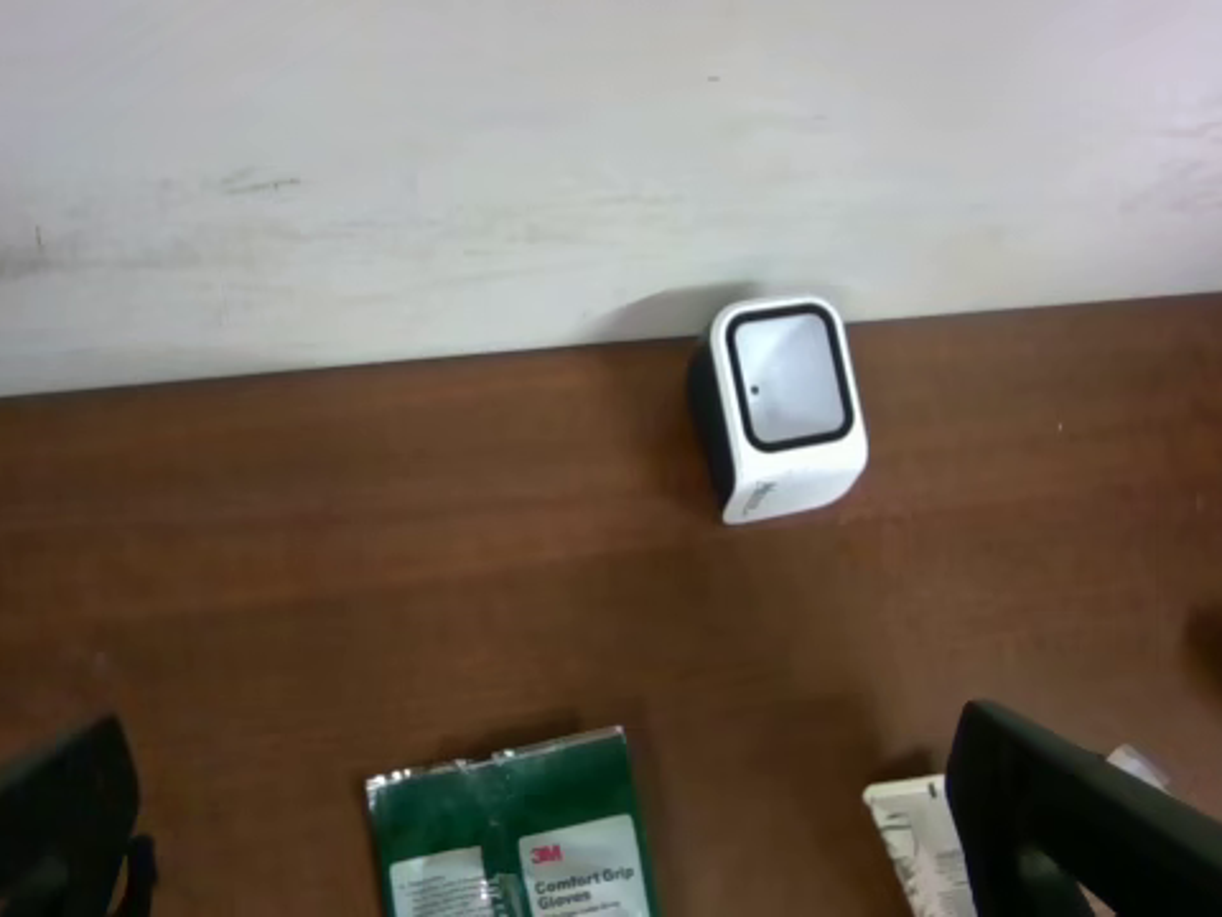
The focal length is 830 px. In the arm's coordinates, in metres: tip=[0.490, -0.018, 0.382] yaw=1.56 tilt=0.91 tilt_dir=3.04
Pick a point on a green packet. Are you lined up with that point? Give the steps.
Green packet: pixel (507, 831)
Spot straight below the gripper: (458, 834)
Error right in the image ≈ 0.026 m
Error up in the image ≈ 0.001 m
Image right, in the arm's axes = (cos(yaw), sin(yaw)) = (cos(1.56), sin(1.56)) = (0.011, 1.000)
Image up, in the arm's axes = (-sin(yaw), cos(yaw)) = (-1.000, 0.011)
Move = error right × image right + error up × image up = 0.026 × (0.011, 1.000) + 0.001 × (-1.000, 0.011) = (-0.001, 0.026) m
New position = tip + move = (0.490, -0.018) + (-0.001, 0.026) = (0.489, 0.008) m
Distance to move = √((-0.001)² + 0.026²) = 0.026 m
Lined up (within 0.02 m)? 0.026 ≥ 0.02, so no
